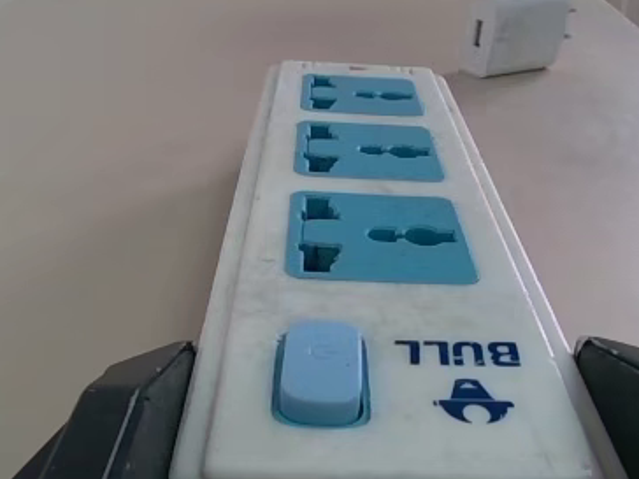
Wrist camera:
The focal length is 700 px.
From the viewpoint of this photo, the power strip at [395, 420] is 0.09 m away.
The camera's distance to the point at [520, 92] comes out to 0.31 m.
Depth comparison of the point at [290, 450] and the point at [315, 193]: the farther is the point at [315, 193].
Relative to the camera, the point at [508, 400] sits at a depth of 0.09 m.
